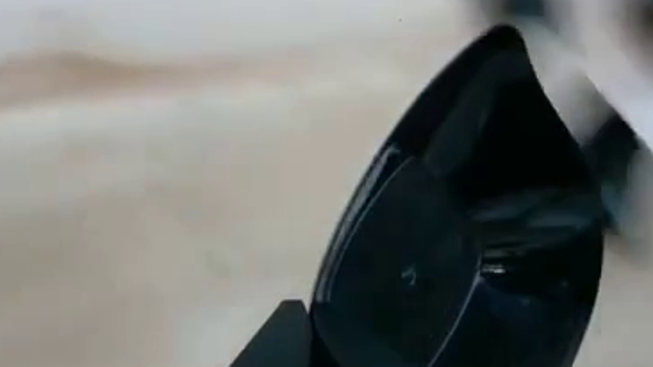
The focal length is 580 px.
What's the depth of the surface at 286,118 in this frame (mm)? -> 316 mm.
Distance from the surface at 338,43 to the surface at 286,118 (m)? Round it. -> 0.06 m.
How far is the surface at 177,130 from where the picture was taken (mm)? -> 278 mm.
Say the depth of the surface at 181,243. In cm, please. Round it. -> 27 cm.
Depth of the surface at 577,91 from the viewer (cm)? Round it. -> 47 cm.
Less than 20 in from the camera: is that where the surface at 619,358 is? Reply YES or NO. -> YES.
